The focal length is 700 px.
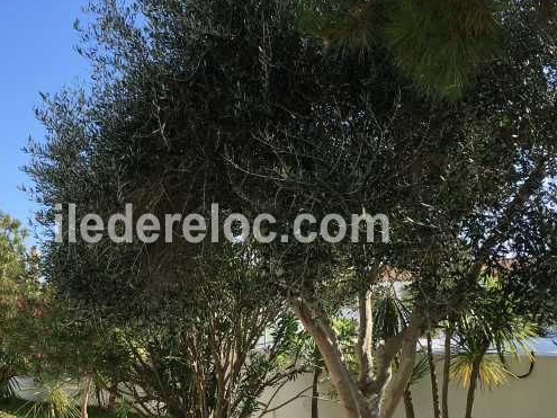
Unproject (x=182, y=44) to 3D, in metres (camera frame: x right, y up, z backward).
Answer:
(-0.82, 1.40, -5.98)

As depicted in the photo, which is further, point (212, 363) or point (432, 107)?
point (212, 363)

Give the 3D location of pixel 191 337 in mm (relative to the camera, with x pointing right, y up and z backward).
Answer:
(-1302, -1926, -10463)

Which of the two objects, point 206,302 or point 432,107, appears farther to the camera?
point 206,302

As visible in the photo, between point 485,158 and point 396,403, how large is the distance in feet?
8.21

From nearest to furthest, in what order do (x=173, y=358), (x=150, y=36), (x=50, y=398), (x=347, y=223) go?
(x=347, y=223)
(x=150, y=36)
(x=173, y=358)
(x=50, y=398)

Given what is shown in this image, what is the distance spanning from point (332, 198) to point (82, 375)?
26.0 feet

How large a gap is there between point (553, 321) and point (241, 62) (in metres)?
3.21

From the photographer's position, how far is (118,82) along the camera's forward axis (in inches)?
247

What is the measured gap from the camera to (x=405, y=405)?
434 inches

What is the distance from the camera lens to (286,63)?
229 inches

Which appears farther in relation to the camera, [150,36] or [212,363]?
[212,363]

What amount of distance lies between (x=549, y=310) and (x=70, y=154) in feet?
14.0

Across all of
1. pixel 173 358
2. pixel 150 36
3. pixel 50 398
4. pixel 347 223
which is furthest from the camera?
pixel 50 398

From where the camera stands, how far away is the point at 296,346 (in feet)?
39.6

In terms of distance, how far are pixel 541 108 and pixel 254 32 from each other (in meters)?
2.33

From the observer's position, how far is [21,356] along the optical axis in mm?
13256

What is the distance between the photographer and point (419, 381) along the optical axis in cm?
1188

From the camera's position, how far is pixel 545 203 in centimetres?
550

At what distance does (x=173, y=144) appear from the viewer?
19.5 ft

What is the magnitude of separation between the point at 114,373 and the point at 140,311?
4924 mm

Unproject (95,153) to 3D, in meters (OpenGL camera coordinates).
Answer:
(-1.63, 0.49, -6.17)

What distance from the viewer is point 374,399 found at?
6.97 m
